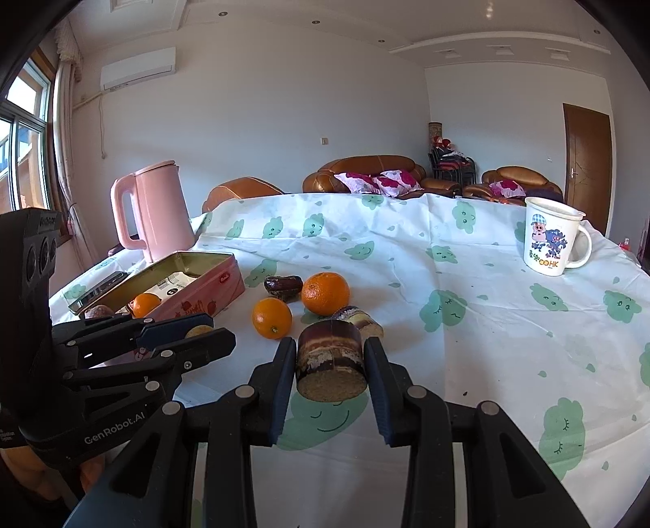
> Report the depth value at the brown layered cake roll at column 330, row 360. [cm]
Looks like 10.2 cm.
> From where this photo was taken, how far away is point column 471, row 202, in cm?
About 38.9 cm.
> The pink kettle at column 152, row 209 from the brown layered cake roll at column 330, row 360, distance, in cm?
53.2 cm or so.
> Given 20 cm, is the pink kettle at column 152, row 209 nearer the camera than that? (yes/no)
No
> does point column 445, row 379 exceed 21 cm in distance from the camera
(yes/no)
No
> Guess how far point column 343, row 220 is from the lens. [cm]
Estimated at 46.2 cm.
